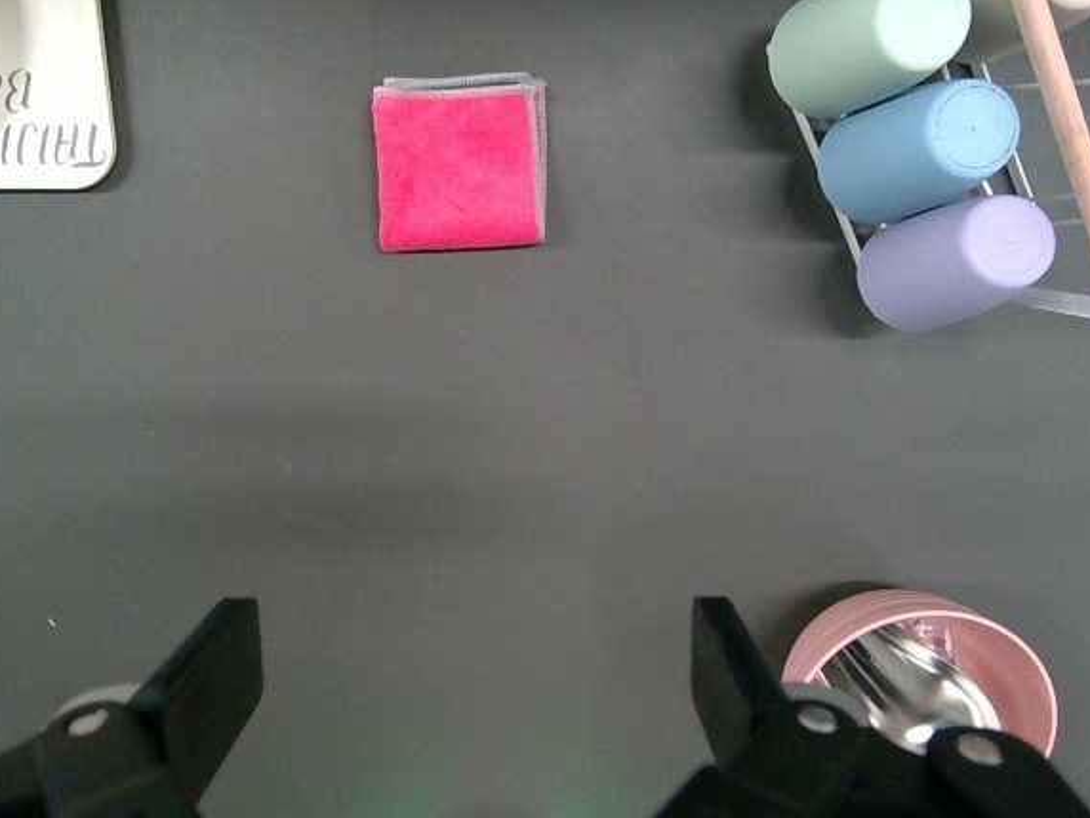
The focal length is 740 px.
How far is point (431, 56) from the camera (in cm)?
52.6
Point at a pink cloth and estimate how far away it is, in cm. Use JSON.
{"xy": [460, 145], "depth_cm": 52.1}
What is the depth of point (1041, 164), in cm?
52.9
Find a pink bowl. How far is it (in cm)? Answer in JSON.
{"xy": [1014, 679], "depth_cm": 55.3}
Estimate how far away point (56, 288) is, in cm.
56.8
